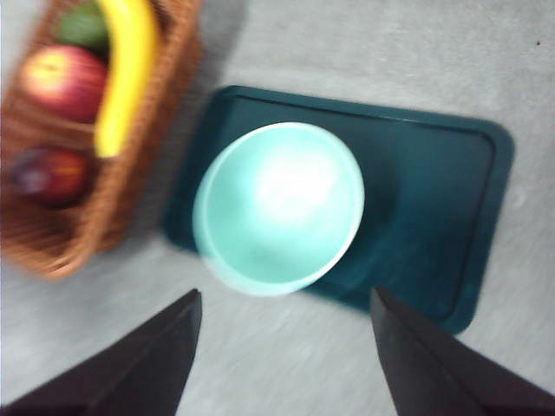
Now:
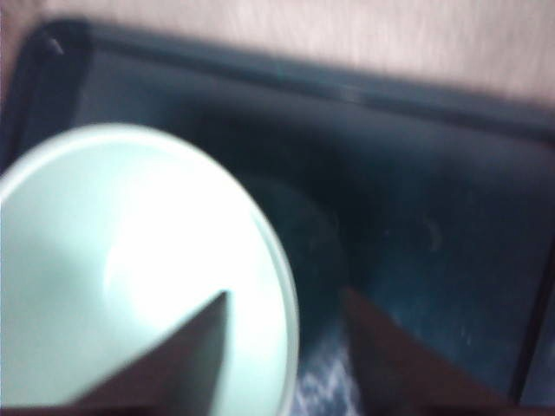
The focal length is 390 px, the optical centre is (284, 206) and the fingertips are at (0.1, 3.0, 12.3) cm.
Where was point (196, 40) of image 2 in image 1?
[305, 96]
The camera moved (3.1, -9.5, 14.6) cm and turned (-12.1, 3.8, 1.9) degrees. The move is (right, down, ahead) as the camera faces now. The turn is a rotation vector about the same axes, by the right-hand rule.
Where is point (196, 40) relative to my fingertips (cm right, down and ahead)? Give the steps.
Match in image 1: (305, 96)
Lens distortion: small
Without the rotation = (305, 96) rotated by (12.1, -3.8, -1.9) degrees = (274, 0)
Disparity in x = 274 - 196 = 78 px
Pixels from centre = 274 - 284 = -10 px
Depth = (focal length × move right - pixels from centre × move ahead) / disparity = (390 × 3.1 - (-10) × 14.6) / 78 = (1209 - (-146)) / 78 = 1355 / 78 = 17.4 cm
Right of the camera = (x - centre x) × depth / focal length = (196 - 284) × 17.4 / 390 = -3.9 cm
Down from the camera = (y - centre y) × depth / focal length = (40 - 206) × 17.4 / 390 = -7.4 cm
Offset = (right, down, depth) - fingertips = (-3.9, -7.4, 17.4) - (0.1, 3.0, 12.3) = (-4.0, -10.4, 5.1) cm
Is that point where the fingertips would close? no
